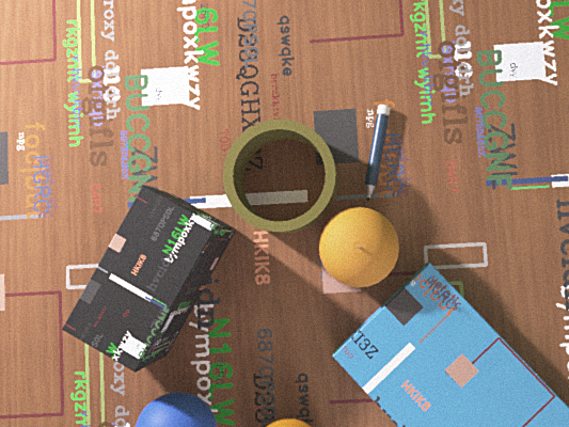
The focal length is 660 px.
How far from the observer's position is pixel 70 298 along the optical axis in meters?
0.607

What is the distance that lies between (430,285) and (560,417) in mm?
147

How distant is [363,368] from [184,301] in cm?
15.6

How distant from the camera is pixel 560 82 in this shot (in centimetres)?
56.5

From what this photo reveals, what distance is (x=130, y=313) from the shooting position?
516 millimetres

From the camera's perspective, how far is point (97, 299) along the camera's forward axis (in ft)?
1.705

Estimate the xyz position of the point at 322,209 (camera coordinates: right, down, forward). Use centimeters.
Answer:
(3.1, -0.3, 53.6)

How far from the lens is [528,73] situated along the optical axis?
0.568 m

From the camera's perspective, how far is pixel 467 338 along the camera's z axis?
0.536m

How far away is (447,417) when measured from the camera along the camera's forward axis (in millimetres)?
534

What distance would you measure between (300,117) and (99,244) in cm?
21.3

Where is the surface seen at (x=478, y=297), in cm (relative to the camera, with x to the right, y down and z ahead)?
(16.8, 7.2, 56.3)

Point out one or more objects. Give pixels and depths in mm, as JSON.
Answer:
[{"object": "pen", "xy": [377, 149], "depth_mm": 570}, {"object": "box", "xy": [472, 402], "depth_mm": 532}]

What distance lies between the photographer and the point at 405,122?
1.901 feet
